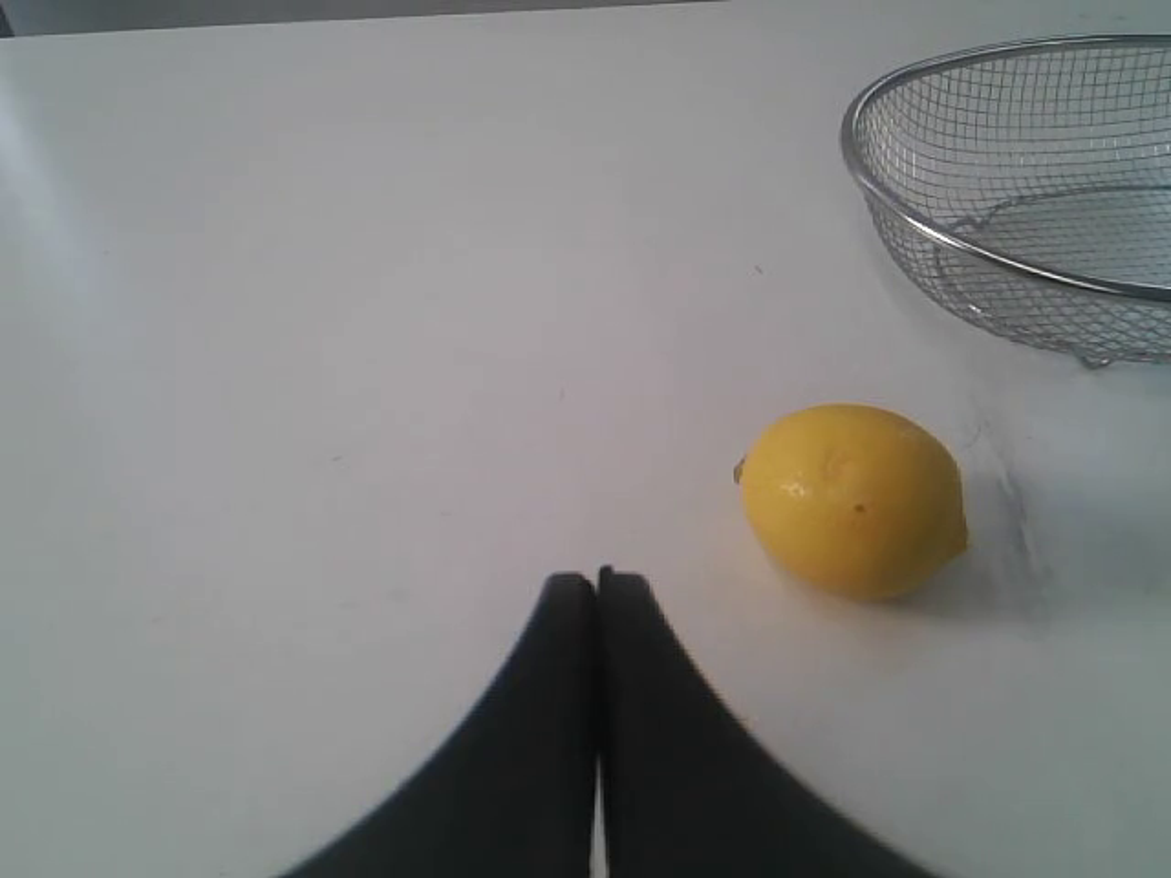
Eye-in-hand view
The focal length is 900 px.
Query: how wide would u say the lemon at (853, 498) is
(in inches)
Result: about 2.3 in
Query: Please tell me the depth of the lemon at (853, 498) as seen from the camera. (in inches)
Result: about 9.3 in
